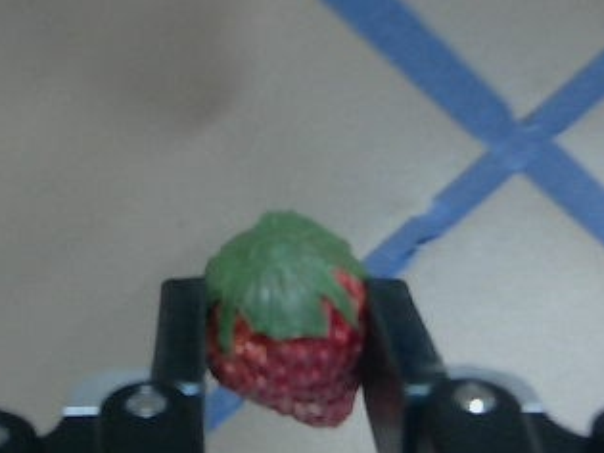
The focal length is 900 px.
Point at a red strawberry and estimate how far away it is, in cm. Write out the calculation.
Location: (288, 292)
Opposite edges: (285, 212), (285, 413)
Size in pixels = 413 - 212 = 201 px
Real size ≈ 3.4 cm
Distance = focal length * real size / size in pixels = 900 * 3.4 / 201 = 15.2 cm
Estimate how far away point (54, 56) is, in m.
0.15
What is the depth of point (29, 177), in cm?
15.8
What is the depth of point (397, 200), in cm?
16.8
